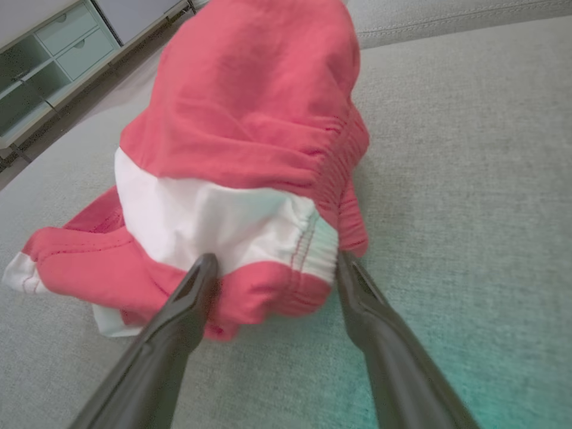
The depth of the shorts at pixel (248, 90) is 11.4 cm.
The camera is separated from the point at (482, 366) by 8.9 cm.
The point at (405, 31) is at a depth of 39.7 cm.
Measured from the camera, the point at (310, 83) is 10.7 cm away.
The camera's distance to the point at (336, 395) comes out to 9.7 cm.
Straight-line distance, the point at (310, 83) to the point at (336, 395): 10.9 cm.
